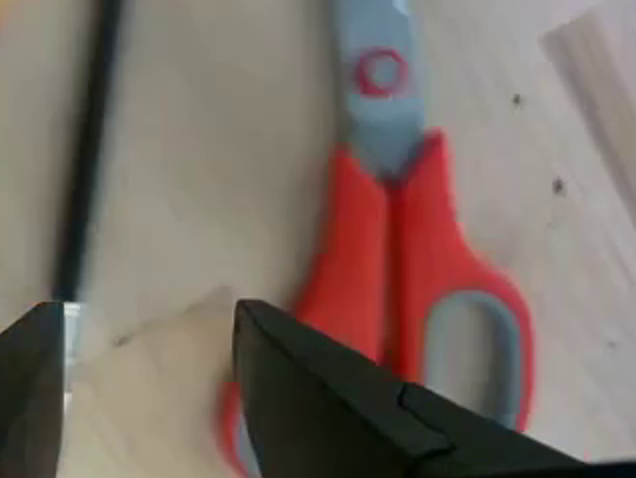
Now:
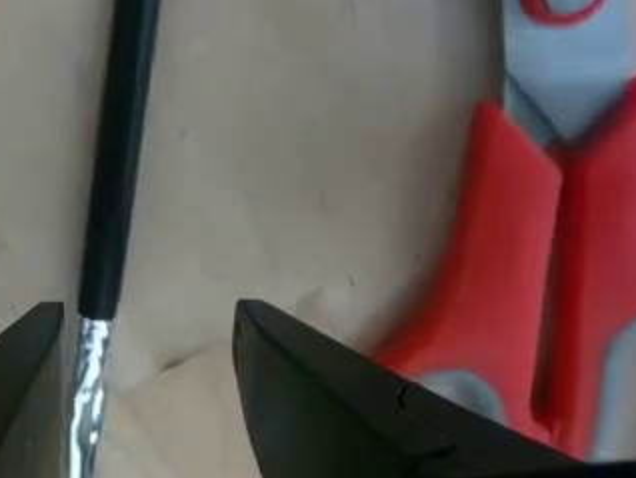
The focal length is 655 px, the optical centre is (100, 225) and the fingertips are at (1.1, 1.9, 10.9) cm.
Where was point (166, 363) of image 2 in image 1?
[118, 339]
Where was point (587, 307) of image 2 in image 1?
[410, 290]
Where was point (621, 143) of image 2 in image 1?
[423, 176]
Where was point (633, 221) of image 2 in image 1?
[435, 229]
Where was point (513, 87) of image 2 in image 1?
[352, 137]
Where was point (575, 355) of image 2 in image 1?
[405, 324]
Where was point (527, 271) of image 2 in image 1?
[368, 265]
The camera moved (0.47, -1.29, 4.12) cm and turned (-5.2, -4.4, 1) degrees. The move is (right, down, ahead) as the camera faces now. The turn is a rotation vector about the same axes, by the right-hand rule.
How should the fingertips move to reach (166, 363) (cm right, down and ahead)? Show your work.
Same point in image 1: (118, 339)
Lens distortion: small
Corrected for the turn = (118, 339) rotated by (5.2, 4.4, -1) degrees = (170, 278)
Parallax in y = 278 - 363 = -85 px
Pixels from centre = 278 - 225 = 53 px
Depth = (focal length · move down - pixels from centre · move ahead) / parallax = (655 · (-1.29) - 53 · 4.12) / (-85) = (-844.95 - 218.36) / (-85) = -1063.31 / (-85) = 12.5 cm
Right of the camera = (x - centre x) · depth / focal length = (166 - 100) · 12.5 / 655 = 1.3 cm
Down from the camera = (y - centre y) · depth / focal length = (363 - 225) · 12.5 / 655 = 2.6 cm
From the fingertips = (right, down, depth) - fingertips = (1.3, 2.6, 12.5) - (1.1, 1.9, 10.9) = (0.2, 0.7, 1.6) cm
Between the fingers? maybe
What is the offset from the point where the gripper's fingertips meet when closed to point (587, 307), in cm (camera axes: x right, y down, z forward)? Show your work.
Same point in image 1: (410, 290)
Lens distortion: small
Corrected for the turn = (410, 290) rotated by (5.2, 4.4, -1) degrees = (473, 226)
Parallax in x = 473 - 587 = -114 px
Pixels from centre = 473 - 100 = 373 px
Depth = (focal length · move right - pixels from centre · move ahead) / parallax = (655 · 0.47 - 373 · 4.12) / (-114) = (307.85 - 1536.76) / (-114) = -1228.91 / (-114) = 10.8 cm
Right of the camera ≈ 8.2 cm
Down from the camera ≈ 1.4 cm
From the fingertips = (right, down, depth) - fingertips = (8.2, 1.4, 10.8) - (1.1, 1.9, 10.9) = (7.1, -0.5, -0.1) cm
Between the fingers? no
